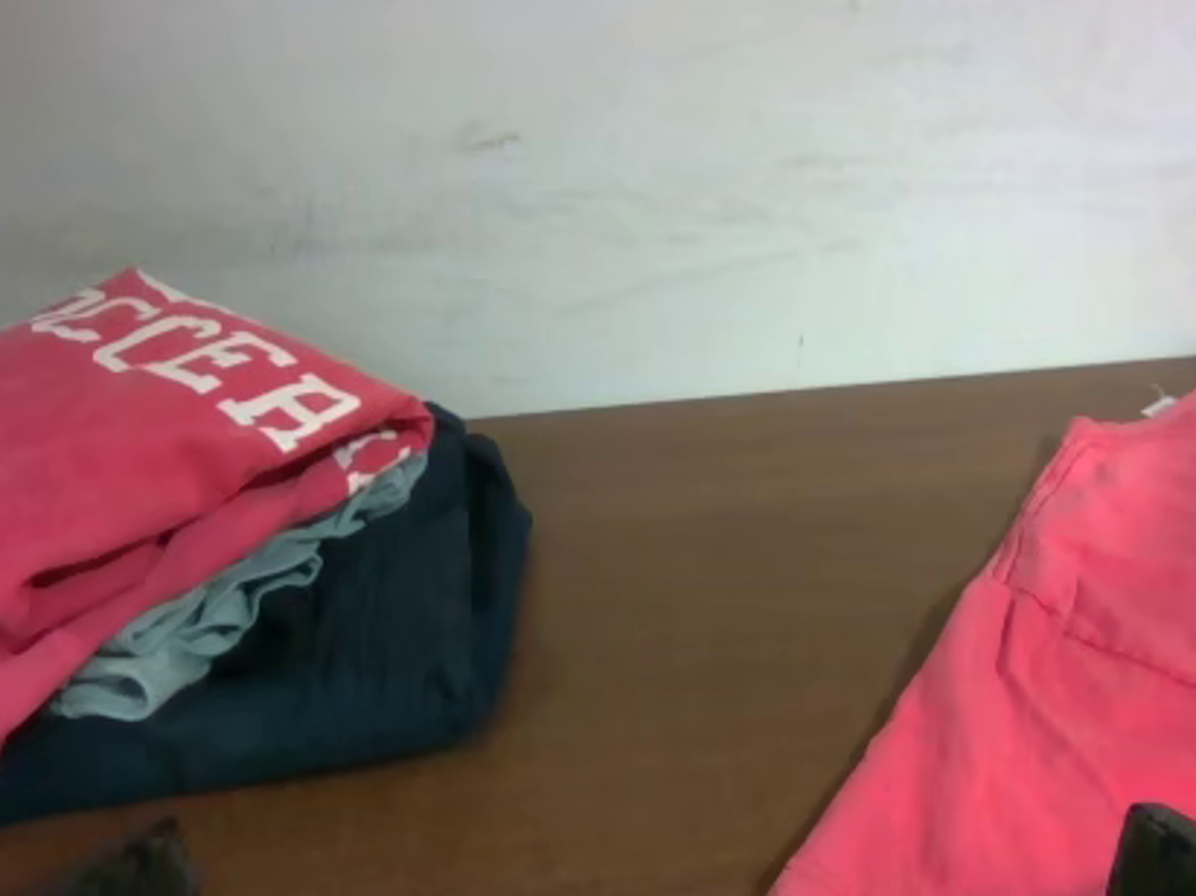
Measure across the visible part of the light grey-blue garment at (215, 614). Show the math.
Physical size: about 17.8 cm
Endpoints: (73, 715), (420, 470)
Apparent size = sqrt((420 - 73)^2 + (715 - 470)^2) = 425 px
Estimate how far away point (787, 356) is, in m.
0.625
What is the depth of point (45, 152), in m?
0.527
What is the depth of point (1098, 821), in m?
0.304
